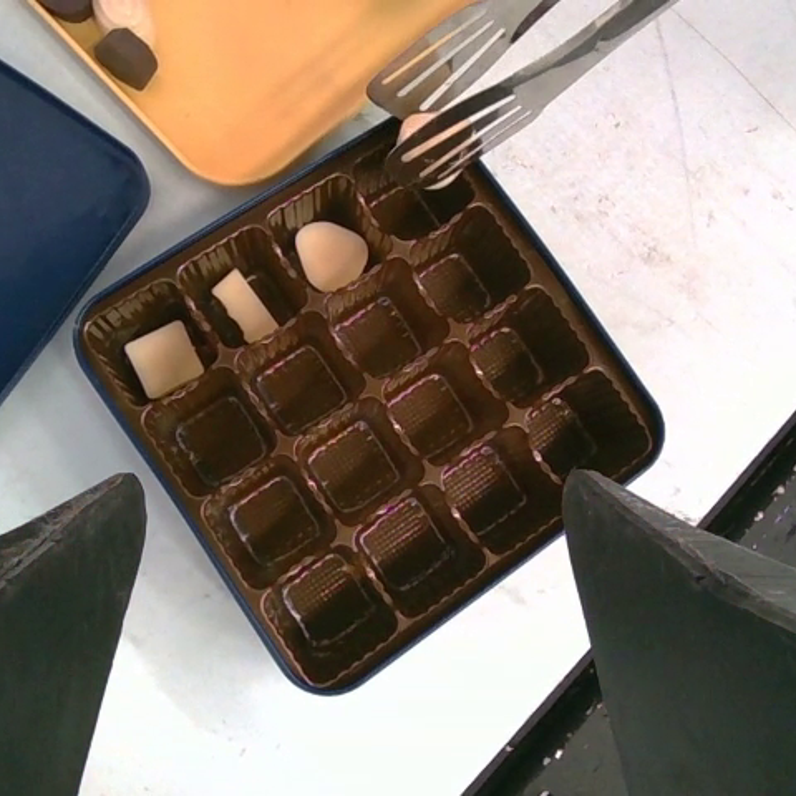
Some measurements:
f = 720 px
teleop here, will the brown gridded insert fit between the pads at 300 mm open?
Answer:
yes
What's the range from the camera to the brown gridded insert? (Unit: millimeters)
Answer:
roughly 324 mm
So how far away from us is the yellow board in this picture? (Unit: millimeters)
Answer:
roughly 360 mm
